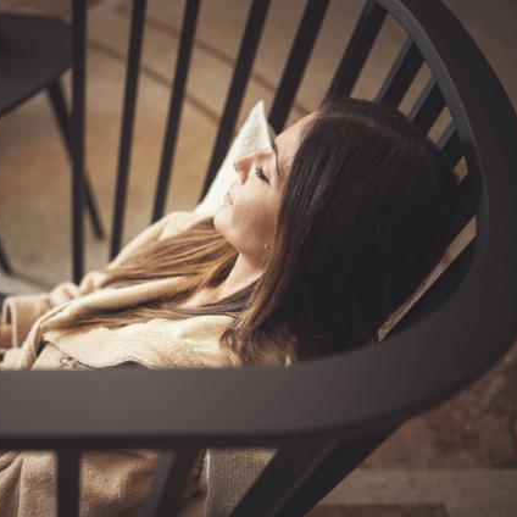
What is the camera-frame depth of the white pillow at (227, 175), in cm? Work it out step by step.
Edge pixels: (264, 102), (198, 215)
Actual size across the line of sight ~ 17.5 cm
Size in the image = sqrt((264 - 198)**2 + (215 - 102)**2) = 131 px
Focal length ~ 580 px
Depth = focal length * actual size / size in the image = 580 * 17.5 / 131 = 77.5 cm
